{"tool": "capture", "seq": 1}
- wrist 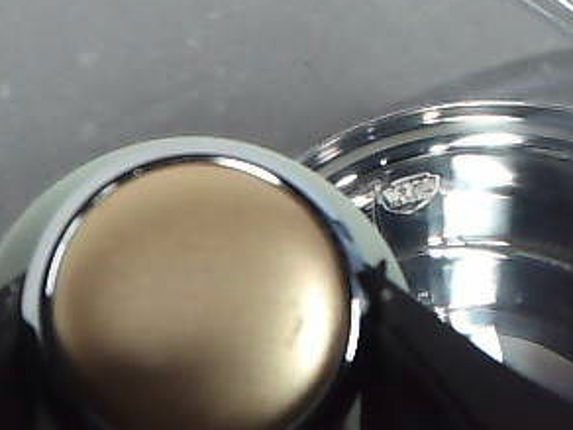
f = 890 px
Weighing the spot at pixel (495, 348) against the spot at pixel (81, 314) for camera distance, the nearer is the spot at pixel (81, 314).
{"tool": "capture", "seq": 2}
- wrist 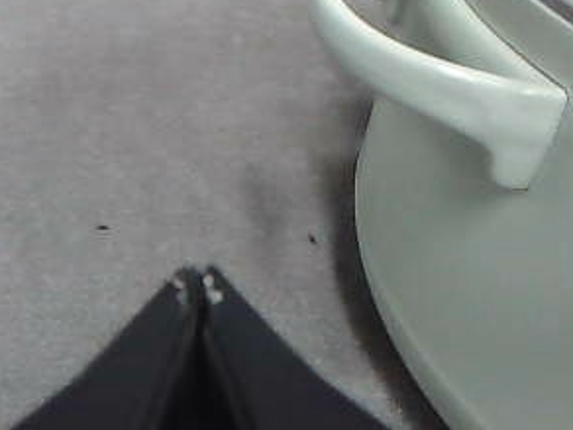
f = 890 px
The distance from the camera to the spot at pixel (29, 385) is 10.0 inches.
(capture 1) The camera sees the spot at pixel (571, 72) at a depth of 7.9 inches.
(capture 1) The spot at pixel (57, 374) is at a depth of 4.2 inches.
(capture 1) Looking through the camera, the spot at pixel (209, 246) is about 4.3 inches away.
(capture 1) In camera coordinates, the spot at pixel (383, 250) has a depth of 4.9 inches.
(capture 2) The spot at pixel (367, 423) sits 3.5 inches from the camera.
